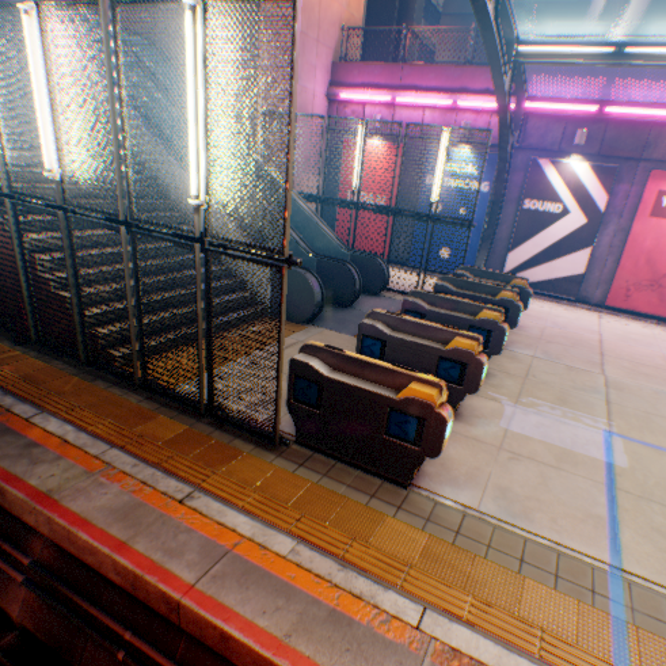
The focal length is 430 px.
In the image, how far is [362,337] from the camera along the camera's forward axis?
23.9 feet

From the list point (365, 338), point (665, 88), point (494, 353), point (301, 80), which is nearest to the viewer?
point (365, 338)

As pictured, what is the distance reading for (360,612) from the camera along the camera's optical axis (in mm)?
3651

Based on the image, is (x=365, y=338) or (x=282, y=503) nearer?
(x=282, y=503)

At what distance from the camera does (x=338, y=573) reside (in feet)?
13.1

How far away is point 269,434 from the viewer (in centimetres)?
576

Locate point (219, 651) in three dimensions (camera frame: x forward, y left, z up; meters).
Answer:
(3.71, 0.98, -2.78)

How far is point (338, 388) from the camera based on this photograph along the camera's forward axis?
532 centimetres

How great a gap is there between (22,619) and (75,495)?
1.39 m

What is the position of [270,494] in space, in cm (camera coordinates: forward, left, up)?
(494, 70, -186)

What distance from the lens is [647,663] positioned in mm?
3310

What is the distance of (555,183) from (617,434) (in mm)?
10324

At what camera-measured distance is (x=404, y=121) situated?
53.6ft

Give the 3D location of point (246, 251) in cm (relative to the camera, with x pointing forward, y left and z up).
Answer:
(532, 101, 95)

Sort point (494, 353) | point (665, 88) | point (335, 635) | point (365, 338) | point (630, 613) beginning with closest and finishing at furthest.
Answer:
point (335, 635) → point (630, 613) → point (365, 338) → point (494, 353) → point (665, 88)

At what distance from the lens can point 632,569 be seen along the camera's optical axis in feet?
13.8

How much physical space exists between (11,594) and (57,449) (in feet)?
5.11

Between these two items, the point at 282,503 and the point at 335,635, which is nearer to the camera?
the point at 335,635

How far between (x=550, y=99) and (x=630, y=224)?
15.2 feet

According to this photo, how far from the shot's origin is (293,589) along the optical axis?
3831 millimetres

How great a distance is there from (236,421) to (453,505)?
3.03 meters

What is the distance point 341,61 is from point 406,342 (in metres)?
15.0

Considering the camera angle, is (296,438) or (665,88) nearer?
(296,438)
